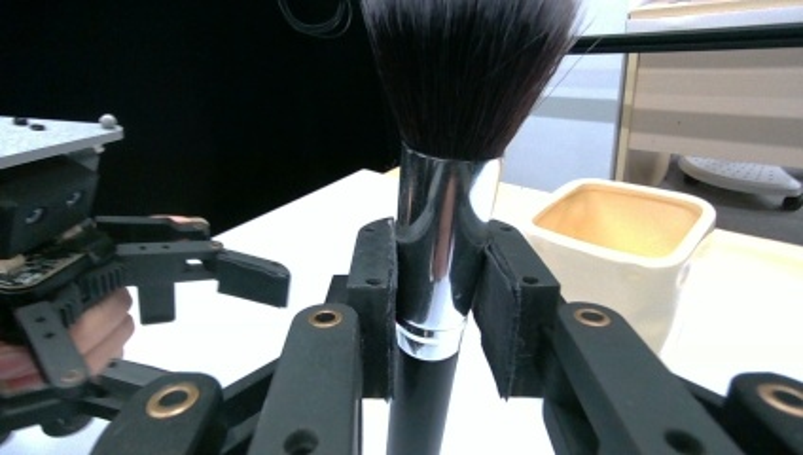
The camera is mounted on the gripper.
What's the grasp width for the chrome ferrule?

roughly 0.7in

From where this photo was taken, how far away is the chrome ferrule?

The depth is 3.1in.

